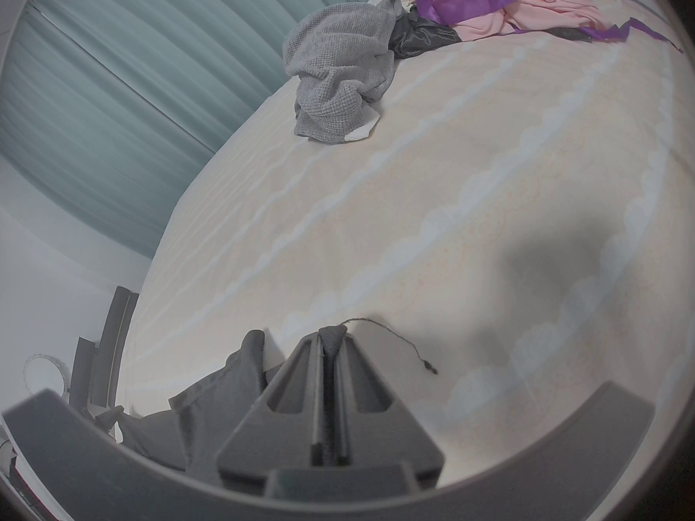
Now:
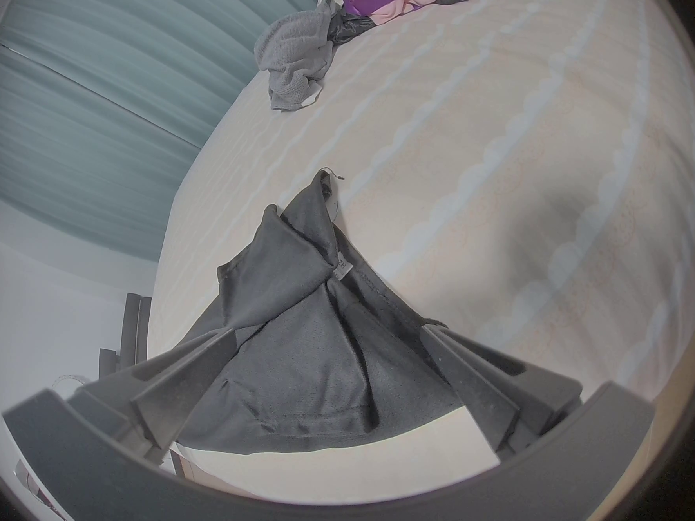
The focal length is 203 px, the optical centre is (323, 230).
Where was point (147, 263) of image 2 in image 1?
[143, 258]
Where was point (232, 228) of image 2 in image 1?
[213, 312]
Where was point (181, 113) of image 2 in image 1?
[199, 112]
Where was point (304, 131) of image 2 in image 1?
[346, 191]
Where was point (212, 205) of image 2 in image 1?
[200, 246]
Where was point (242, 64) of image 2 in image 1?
[271, 70]
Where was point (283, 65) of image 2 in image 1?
[324, 68]
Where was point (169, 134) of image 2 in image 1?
[184, 133]
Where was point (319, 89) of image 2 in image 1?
[375, 118]
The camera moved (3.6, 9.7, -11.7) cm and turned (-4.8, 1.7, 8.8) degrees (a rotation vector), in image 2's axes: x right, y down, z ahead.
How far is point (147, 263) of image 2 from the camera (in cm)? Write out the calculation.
Match in image 1: (143, 258)
Lens distortion: too large to triangulate
Estimated depth ≈ 206.0 cm
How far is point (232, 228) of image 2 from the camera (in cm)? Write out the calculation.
Match in image 1: (213, 312)
Lens distortion: too large to triangulate
Estimated depth ≈ 32.6 cm
